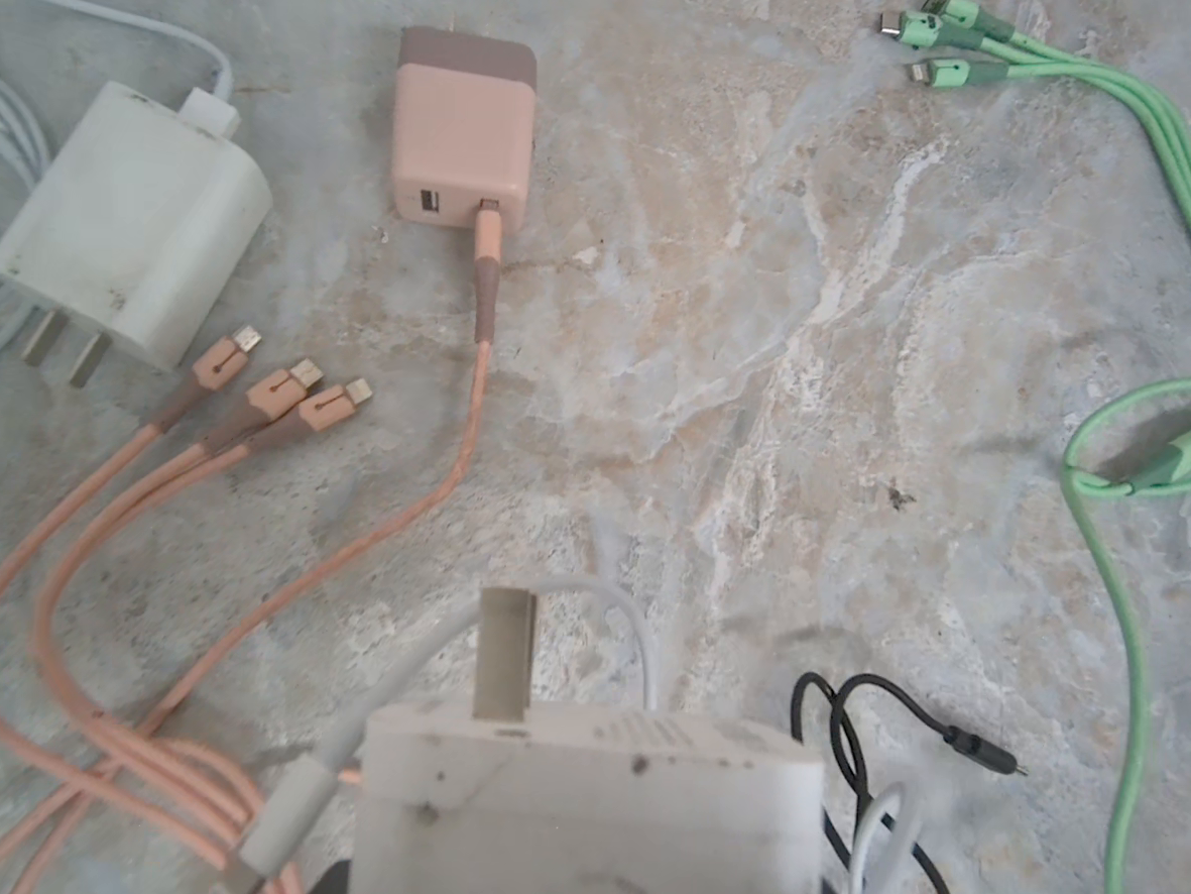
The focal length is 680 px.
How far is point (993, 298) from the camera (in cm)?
25.0
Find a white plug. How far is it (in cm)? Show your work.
Pixel: (142, 216)
Opposite edges: (78, 320), (211, 94)
Apparent size = sqrt((211 - 78)^2 + (320 - 94)^2) = 262 px
Physical size: about 7.5 cm
Depth = focal length * physical size / apparent size = 680 * 7.5 / 262 = 19.5 cm
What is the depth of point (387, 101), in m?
0.225
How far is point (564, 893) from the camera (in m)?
0.071
